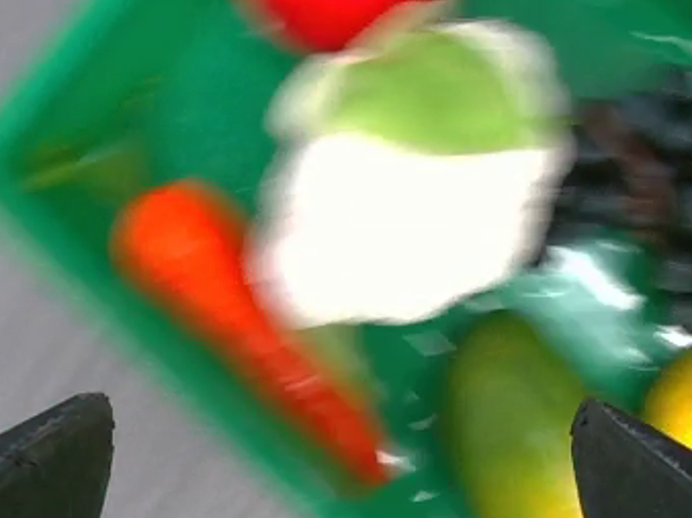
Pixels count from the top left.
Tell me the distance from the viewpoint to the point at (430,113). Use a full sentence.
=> The point at (430,113) is at a depth of 22.2 cm.
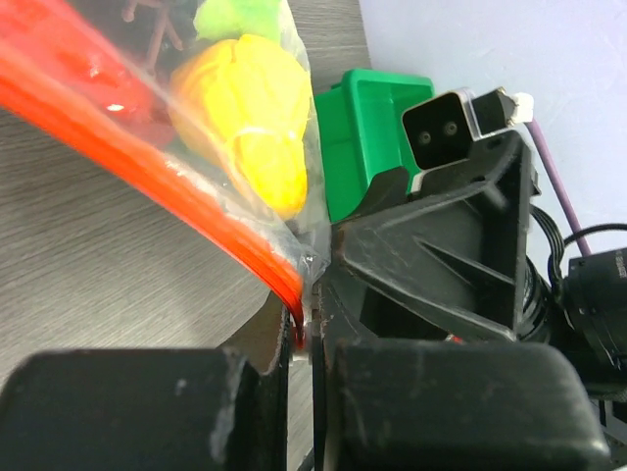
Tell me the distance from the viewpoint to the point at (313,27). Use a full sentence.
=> The point at (313,27) is at a depth of 41.0 cm.
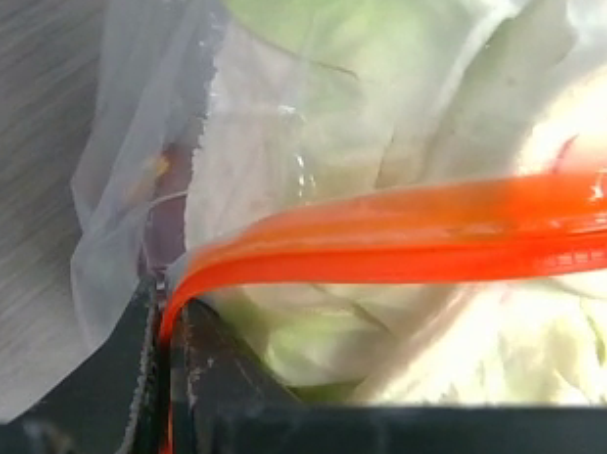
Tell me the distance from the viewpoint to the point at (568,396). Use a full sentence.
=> The point at (568,396) is at a depth of 11.6 cm.
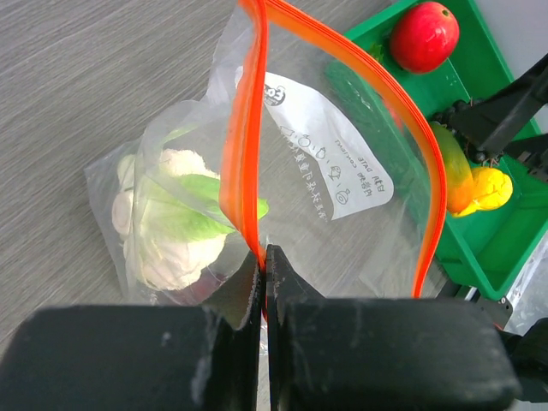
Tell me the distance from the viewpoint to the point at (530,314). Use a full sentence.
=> The point at (530,314) is at a depth of 52.4 cm.
